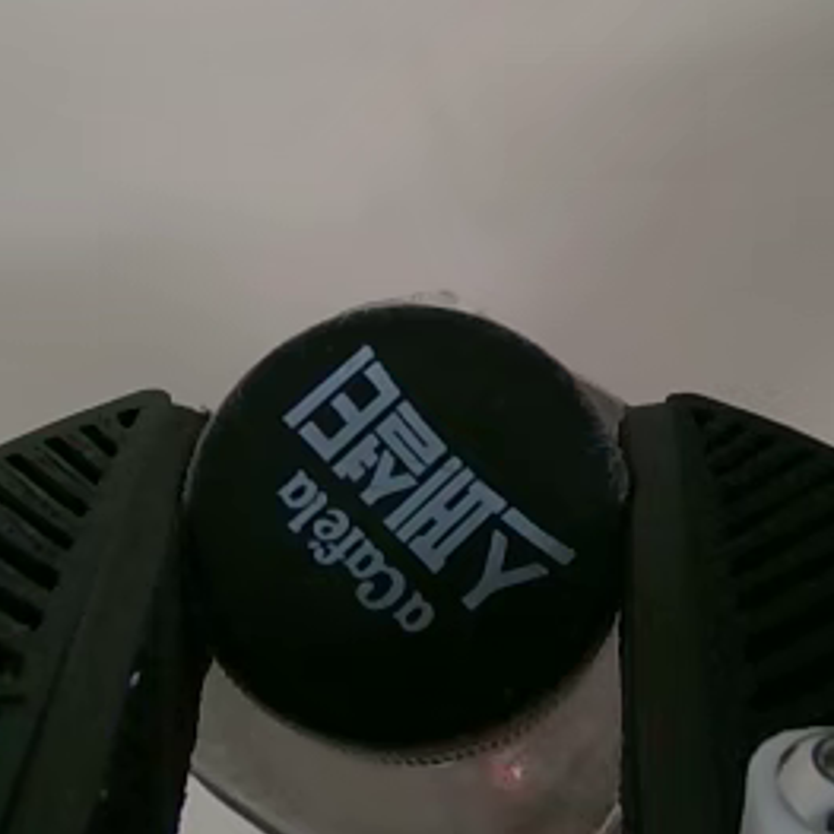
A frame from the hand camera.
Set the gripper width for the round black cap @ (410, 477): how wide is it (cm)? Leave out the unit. 3.8
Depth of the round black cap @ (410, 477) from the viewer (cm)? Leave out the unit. 10.9
